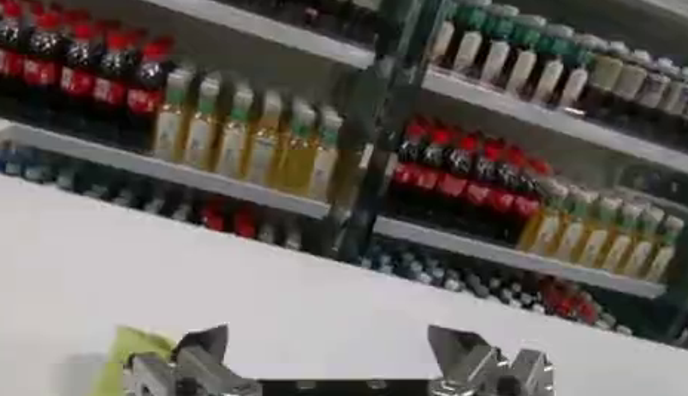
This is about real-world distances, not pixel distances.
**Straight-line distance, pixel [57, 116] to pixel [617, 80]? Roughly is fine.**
Approximately 1.3 m

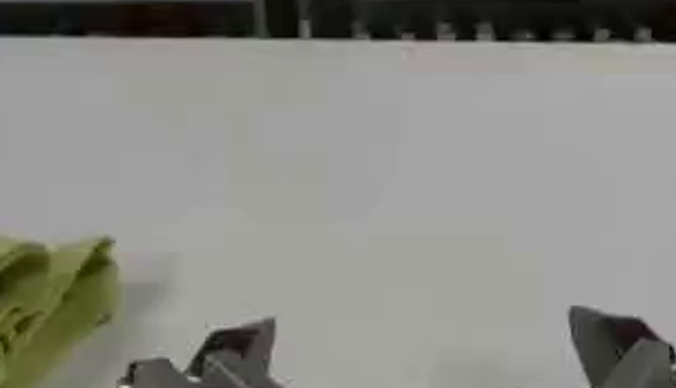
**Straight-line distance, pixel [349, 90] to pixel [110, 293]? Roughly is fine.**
Approximately 0.3 m

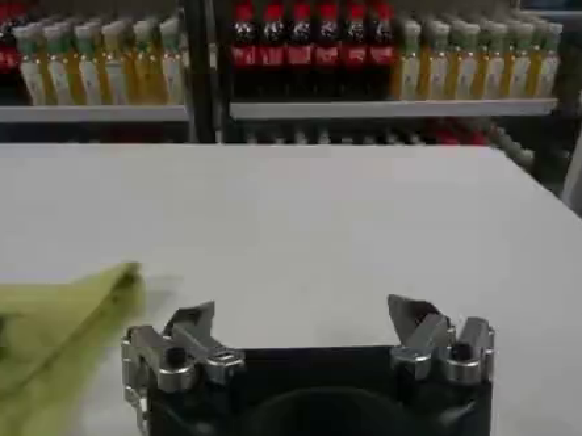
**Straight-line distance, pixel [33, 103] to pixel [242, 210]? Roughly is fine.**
Approximately 1.0 m

